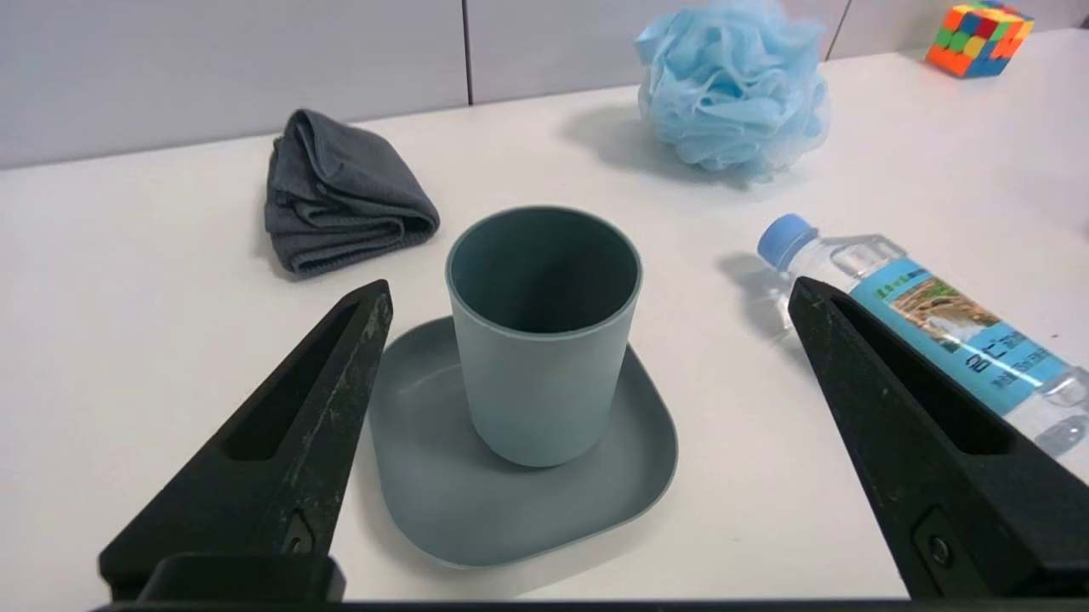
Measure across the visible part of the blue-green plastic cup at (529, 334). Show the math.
Physical size ~ 11.2 cm
Endpoints: (500, 455), (560, 207)
Size in the image = sqrt((560 - 500)**2 + (455 - 207)**2) = 255 px
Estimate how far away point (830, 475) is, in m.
0.260
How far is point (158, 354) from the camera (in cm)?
30.0
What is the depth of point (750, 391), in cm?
29.3
